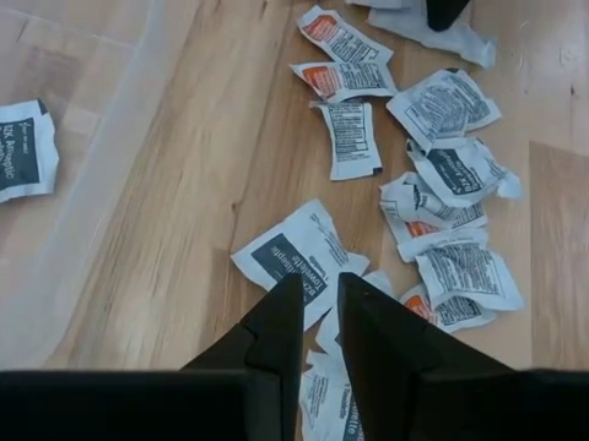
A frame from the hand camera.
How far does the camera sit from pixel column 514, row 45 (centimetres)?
27.7 cm
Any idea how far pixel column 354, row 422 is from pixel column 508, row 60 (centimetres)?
25.0 cm
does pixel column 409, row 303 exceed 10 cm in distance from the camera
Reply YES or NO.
YES
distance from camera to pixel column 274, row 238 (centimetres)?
19.7 cm
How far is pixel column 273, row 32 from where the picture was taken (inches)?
9.5 in
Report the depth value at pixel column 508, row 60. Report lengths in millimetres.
271 mm
